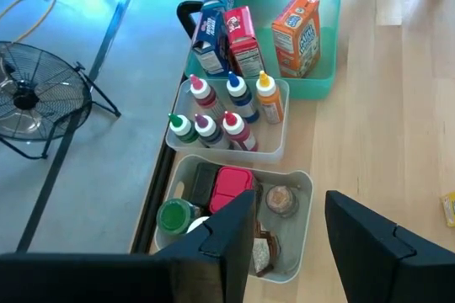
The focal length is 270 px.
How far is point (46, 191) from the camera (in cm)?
153.1
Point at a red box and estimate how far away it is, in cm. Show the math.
Location: (240, 29)
Edge pixels: (230, 46), (256, 39)
Span in pixels = √((256 - 230)² + (46 - 39)²) = 27 px
True span ≈ 4.0 cm
Distance from the camera = focal length × true span / span in pixels = 270 × 4.0 / 27 = 40.0 cm
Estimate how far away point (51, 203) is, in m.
1.497
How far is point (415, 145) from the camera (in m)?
0.419
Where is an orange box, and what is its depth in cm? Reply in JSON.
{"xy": [297, 24], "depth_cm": 38.8}
